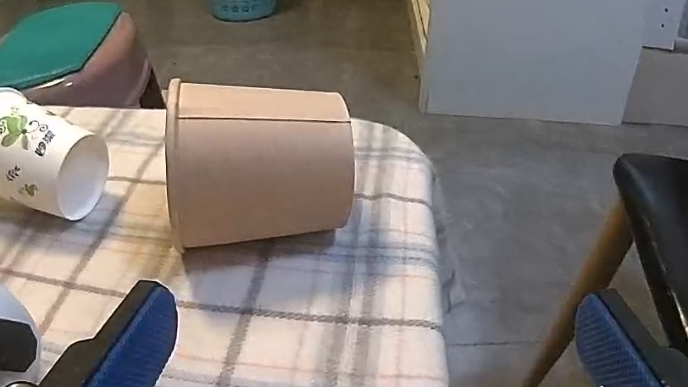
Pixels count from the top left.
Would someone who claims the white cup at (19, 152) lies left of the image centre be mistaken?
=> no
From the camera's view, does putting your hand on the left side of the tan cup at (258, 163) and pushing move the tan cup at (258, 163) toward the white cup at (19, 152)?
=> no
